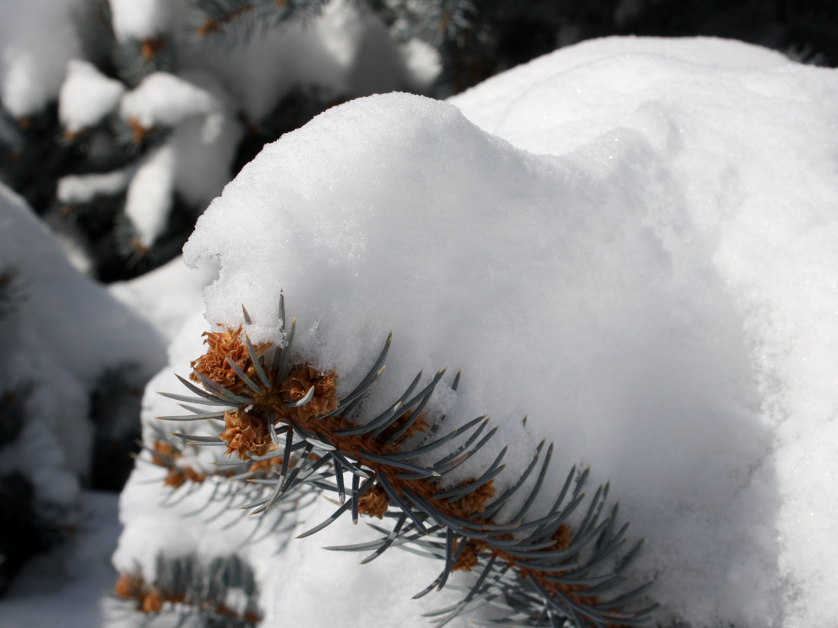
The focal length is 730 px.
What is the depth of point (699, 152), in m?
0.194
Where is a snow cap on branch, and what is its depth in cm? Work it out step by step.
Position in the image: (87, 96)
Endpoints: (68, 130), (99, 72)
Size in pixels = √((99 - 68)² + (130 - 72)²) = 66 px
Actual size ≈ 4.0 cm
Depth = focal length · actual size / size in pixels = 730 · 4.0 / 66 = 44.2 cm
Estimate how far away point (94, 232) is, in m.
0.539
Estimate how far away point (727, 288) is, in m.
0.185
